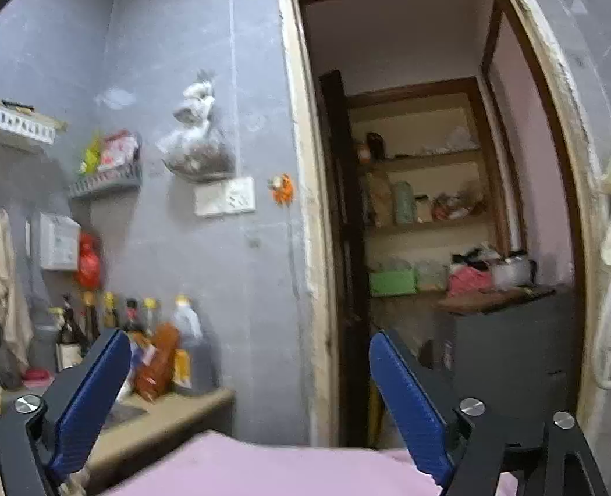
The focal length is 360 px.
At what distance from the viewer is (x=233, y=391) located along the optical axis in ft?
2.88

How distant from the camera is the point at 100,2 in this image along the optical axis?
1.07 m

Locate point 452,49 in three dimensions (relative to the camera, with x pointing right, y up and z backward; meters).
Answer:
(0.980, 1.217, -1.872)

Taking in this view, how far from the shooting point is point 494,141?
5.974ft

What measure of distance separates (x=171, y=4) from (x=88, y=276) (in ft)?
3.38

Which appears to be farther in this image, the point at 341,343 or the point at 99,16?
the point at 99,16

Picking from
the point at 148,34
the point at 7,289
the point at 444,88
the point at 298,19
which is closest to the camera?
the point at 7,289

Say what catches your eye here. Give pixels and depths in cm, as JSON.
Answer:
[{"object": "cloth", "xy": [279, 492], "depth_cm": 39.4}]

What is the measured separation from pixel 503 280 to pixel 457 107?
1250 mm

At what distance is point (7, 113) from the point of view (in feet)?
2.10

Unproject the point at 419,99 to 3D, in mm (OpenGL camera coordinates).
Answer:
(735, 894, -2003)

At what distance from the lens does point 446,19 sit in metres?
1.60

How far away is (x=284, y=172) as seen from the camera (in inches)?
34.53

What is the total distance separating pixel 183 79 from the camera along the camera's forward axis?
98.8 cm

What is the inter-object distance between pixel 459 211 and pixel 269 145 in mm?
1477

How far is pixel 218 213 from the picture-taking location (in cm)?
91.9

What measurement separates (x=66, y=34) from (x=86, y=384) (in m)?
1.43

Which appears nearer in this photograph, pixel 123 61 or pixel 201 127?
pixel 201 127
